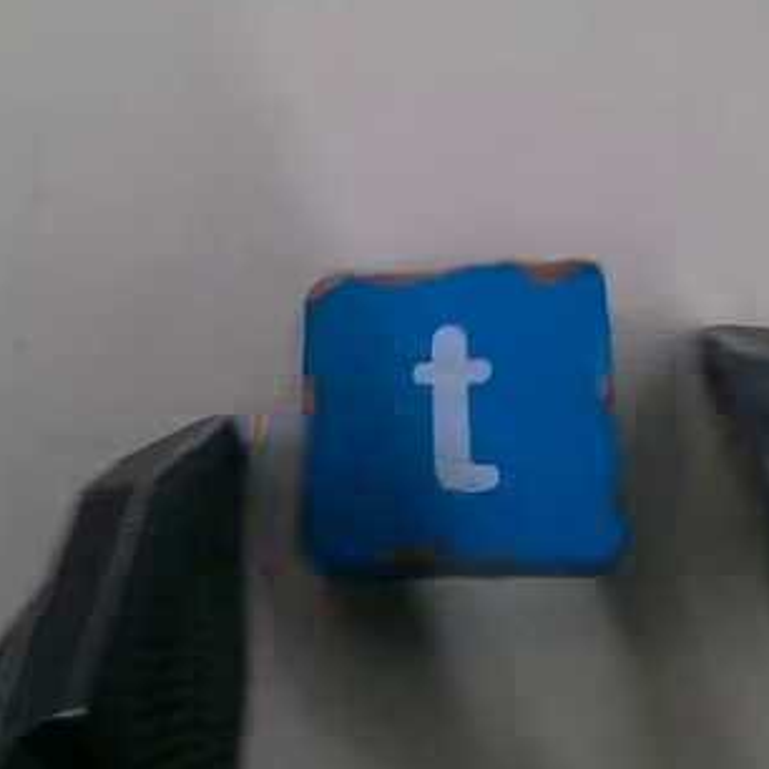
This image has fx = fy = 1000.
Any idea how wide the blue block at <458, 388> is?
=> 2.9 centimetres
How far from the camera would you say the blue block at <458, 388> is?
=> 9.7 centimetres
